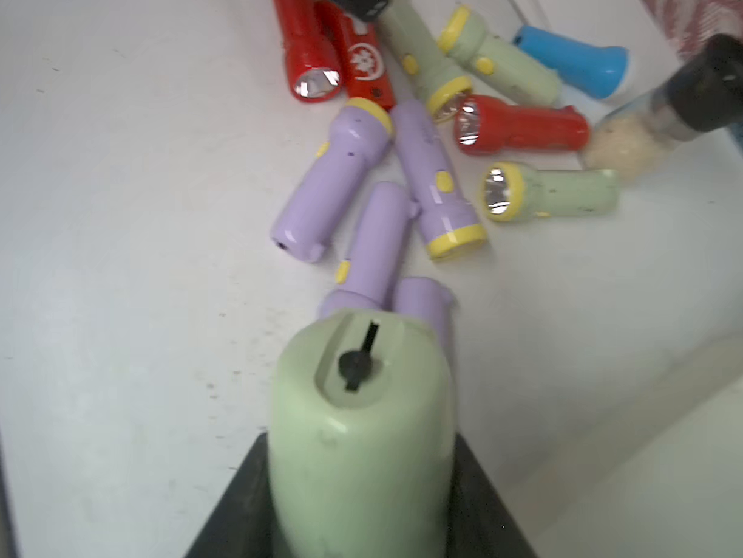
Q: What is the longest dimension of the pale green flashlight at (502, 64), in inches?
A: 4.8 in
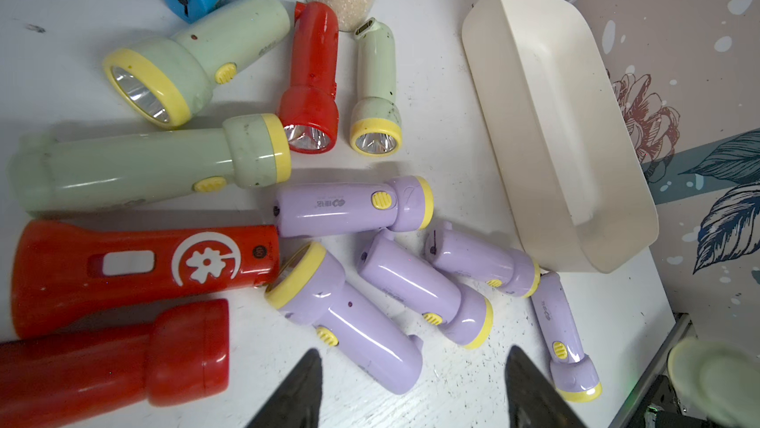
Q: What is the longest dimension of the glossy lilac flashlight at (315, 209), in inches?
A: 4.7 in
